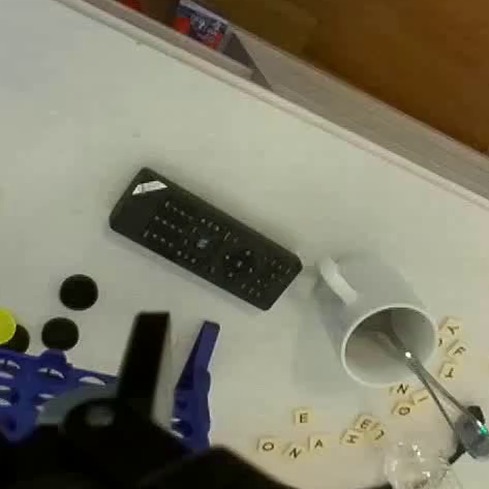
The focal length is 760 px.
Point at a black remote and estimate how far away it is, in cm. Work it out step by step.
Position in the image: (164, 218)
Endpoints: (123, 195), (287, 286)
Apparent span = sqrt((287 - 123)^2 + (286 - 195)^2) = 188 px
Real span: about 16.0 cm
Depth = focal length * real span / apparent span = 760 * 16.0 / 188 = 64.7 cm
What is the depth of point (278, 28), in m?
1.199
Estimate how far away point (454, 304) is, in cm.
71.6
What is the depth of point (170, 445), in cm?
11.1
